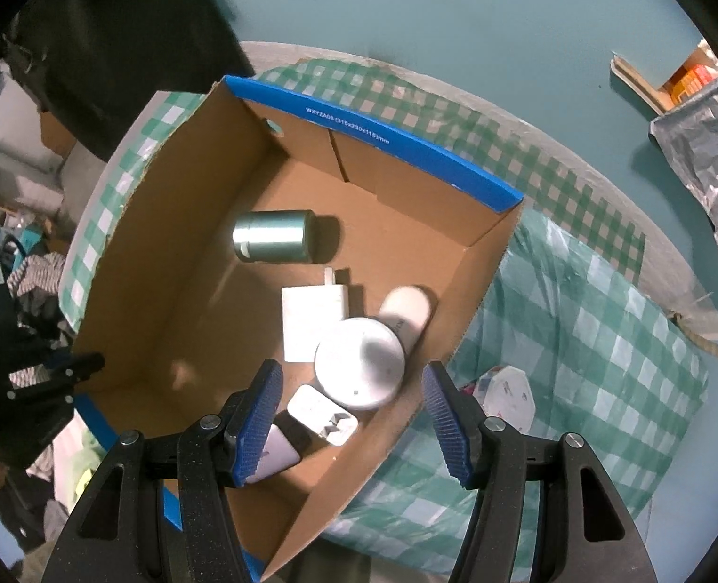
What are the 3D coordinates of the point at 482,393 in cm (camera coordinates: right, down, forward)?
(9.5, 7.8, 19.9)

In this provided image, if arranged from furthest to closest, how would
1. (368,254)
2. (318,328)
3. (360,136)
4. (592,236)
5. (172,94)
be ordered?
(592,236), (172,94), (368,254), (318,328), (360,136)

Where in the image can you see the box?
(486, 272)

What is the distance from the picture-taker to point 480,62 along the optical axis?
437 mm

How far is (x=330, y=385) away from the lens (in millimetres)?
180

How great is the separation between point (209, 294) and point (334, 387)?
157mm

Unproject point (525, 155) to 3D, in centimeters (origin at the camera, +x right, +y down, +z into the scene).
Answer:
(40.0, -32.6, 55.6)

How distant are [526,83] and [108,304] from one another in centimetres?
75.6

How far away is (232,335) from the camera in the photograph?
24.5 centimetres

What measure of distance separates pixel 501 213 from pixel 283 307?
0.17 metres

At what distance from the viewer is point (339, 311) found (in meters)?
0.21

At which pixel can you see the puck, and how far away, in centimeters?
(361,368), 18.0 centimeters

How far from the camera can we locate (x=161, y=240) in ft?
0.65

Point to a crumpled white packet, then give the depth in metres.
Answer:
[503, 396], 0.196 metres

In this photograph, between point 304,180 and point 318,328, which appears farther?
point 304,180

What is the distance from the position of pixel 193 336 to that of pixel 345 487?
0.20 meters

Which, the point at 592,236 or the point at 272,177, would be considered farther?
the point at 592,236

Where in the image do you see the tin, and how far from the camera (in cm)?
(274, 236), 20.9 cm

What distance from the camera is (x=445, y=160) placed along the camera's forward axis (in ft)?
0.45

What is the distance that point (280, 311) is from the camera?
0.24 metres

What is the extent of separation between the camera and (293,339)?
0.697 ft
